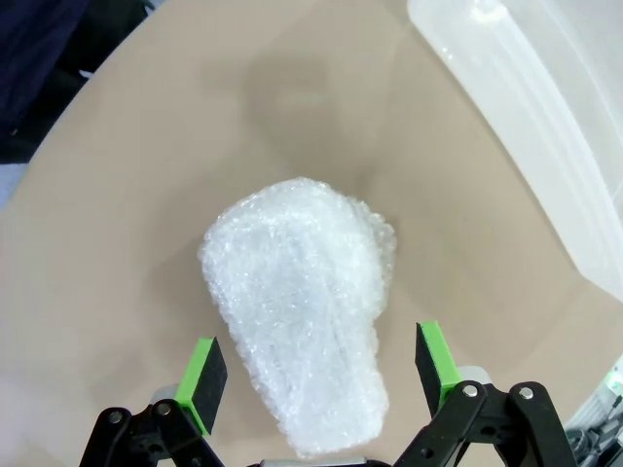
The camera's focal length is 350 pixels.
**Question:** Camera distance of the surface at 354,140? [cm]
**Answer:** 22.0 cm

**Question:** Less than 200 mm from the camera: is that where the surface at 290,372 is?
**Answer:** yep

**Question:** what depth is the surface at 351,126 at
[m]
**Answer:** 0.218 m

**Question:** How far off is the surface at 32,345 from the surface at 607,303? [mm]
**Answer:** 559 mm

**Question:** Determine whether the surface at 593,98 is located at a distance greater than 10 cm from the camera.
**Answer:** yep

